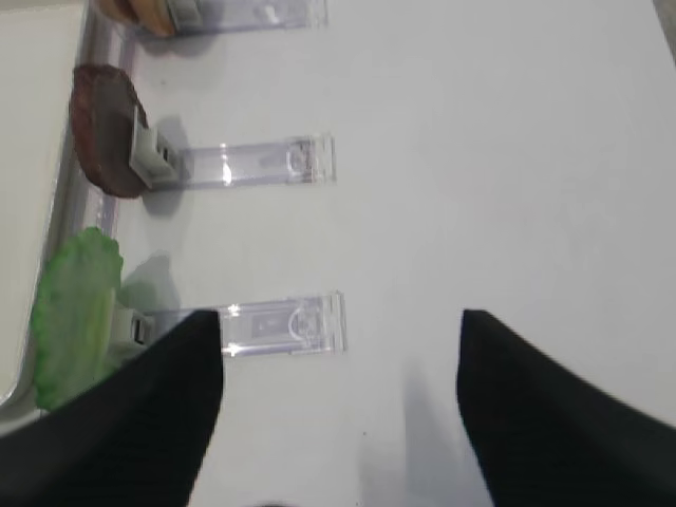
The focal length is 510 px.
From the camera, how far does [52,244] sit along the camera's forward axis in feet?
1.223

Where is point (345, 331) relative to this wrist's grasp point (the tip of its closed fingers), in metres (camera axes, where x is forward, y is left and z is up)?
(0.219, -0.004, -0.037)

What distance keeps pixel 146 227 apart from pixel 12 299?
101 mm

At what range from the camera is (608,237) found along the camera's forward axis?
357 millimetres

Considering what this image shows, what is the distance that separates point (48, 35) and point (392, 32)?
300mm

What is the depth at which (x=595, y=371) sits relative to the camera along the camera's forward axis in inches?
12.72

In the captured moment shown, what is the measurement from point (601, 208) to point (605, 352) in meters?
0.101

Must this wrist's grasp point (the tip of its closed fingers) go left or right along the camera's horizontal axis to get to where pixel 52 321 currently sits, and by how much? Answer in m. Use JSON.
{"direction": "left", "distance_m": 0.140}

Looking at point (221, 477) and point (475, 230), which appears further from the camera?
point (475, 230)

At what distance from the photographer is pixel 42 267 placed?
0.366 m

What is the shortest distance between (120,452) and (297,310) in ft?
0.919

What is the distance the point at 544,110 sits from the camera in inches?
15.69

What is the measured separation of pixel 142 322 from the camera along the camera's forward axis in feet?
1.087

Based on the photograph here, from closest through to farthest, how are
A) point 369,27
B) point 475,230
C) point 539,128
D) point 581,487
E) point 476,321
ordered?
1. point 581,487
2. point 476,321
3. point 475,230
4. point 539,128
5. point 369,27

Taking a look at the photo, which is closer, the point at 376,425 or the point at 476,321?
the point at 476,321

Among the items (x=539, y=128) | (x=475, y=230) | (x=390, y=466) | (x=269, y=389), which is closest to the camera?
(x=390, y=466)

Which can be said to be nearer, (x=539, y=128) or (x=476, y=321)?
(x=476, y=321)

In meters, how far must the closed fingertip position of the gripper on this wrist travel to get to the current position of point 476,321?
0.033

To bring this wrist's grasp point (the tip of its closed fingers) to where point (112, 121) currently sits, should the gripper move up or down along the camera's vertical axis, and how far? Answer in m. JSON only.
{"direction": "up", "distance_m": 0.099}

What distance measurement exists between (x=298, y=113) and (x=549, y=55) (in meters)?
0.207

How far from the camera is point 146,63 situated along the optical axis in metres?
0.438

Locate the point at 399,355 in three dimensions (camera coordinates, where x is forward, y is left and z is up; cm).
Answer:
(33.3, -3.8, -7.6)

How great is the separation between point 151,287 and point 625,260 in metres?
0.325

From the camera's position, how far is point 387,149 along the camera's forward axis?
0.394 metres

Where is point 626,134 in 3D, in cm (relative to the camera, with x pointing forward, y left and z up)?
(38.6, -21.2, 7.6)

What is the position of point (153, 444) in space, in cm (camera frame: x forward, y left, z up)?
(8.1, 2.9, -3.2)

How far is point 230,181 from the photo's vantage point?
0.391m
